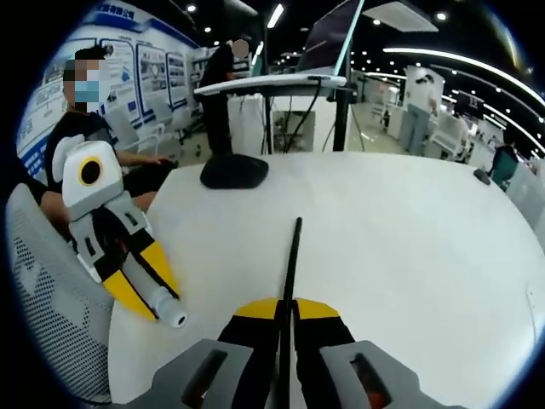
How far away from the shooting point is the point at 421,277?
0.129 meters

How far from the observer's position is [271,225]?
0.188 m

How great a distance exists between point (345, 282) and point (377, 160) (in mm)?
294

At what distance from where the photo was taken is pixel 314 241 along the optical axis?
0.171 m

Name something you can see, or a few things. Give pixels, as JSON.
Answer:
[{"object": "cable", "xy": [291, 256]}]

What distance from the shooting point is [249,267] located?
0.149 m

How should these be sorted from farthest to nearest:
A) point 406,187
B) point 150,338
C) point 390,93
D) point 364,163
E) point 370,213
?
point 390,93, point 364,163, point 406,187, point 370,213, point 150,338

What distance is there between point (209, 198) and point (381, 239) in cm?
21.5

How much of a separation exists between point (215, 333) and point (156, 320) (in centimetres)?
5.4

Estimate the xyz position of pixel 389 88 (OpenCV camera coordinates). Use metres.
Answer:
(3.170, -3.532, 3.542)

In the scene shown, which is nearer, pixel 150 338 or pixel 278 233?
pixel 150 338

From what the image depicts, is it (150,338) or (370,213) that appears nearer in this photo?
(150,338)

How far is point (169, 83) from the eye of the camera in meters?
2.031

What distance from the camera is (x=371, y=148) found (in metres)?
2.487

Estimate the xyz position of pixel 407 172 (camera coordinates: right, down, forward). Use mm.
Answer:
(262, -79, 294)

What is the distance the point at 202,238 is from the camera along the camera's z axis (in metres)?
0.174

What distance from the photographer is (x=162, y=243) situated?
6.51 inches

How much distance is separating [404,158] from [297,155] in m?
0.276
